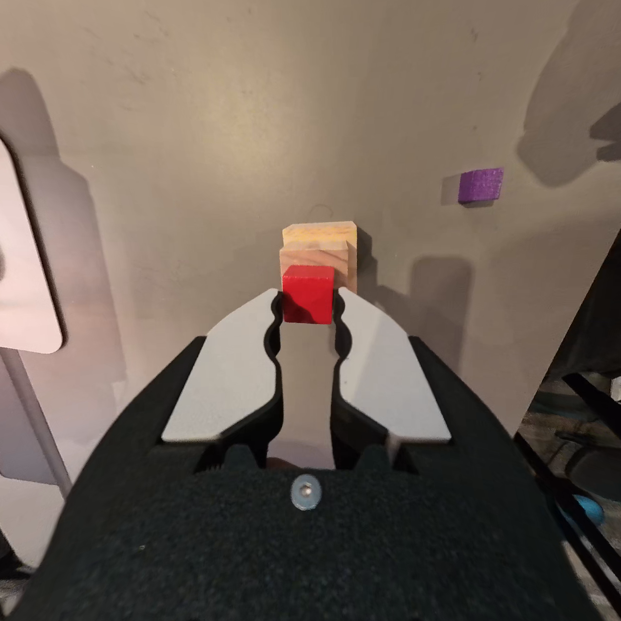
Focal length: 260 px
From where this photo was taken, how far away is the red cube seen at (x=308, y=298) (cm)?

The red cube seen at (x=308, y=298) sits 13.0 cm from the camera.

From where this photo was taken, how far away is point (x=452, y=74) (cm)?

Point (x=452, y=74) sits 17.8 cm from the camera.

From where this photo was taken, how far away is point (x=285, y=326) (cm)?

Point (x=285, y=326) sits 26.4 cm from the camera.

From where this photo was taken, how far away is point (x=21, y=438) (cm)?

Point (x=21, y=438) sits 36.7 cm from the camera.

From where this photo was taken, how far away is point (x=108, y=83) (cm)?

Point (x=108, y=83) sits 19.8 cm from the camera.

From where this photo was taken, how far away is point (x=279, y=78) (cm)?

Point (x=279, y=78) sits 18.8 cm from the camera.

